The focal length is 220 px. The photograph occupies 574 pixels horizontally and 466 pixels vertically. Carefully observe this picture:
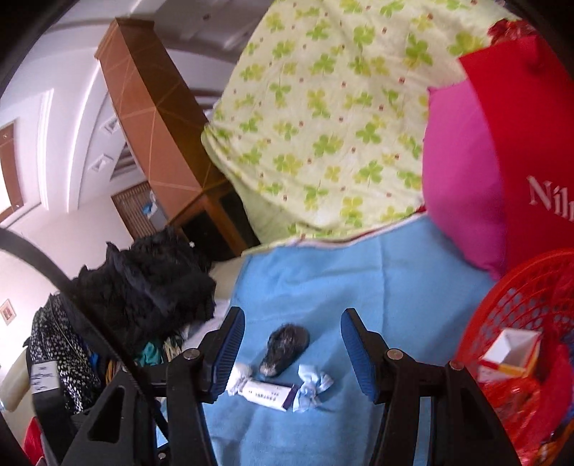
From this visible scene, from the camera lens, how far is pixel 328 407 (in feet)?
0.825

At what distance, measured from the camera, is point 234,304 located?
0.724 m

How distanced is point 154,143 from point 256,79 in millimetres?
656

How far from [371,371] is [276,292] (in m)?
0.608

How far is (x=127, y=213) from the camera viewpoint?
3.591 metres

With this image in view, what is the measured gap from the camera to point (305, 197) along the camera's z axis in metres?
0.886

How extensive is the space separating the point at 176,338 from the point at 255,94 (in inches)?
44.54

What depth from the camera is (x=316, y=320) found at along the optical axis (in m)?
0.454

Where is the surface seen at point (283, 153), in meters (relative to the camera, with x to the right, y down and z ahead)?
(-0.030, -0.449, 0.930)

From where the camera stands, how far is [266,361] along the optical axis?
1.217 ft

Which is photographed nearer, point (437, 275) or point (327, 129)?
point (437, 275)

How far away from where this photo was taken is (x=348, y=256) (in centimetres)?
63.1

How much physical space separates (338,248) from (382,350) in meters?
0.645

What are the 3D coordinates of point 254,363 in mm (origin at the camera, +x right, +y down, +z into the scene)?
(-76, 237, 425)

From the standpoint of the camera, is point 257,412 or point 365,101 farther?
point 365,101

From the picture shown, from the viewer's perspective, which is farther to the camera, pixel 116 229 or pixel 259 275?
pixel 116 229

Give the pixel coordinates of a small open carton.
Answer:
[509,353]

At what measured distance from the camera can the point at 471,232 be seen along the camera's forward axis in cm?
28.0
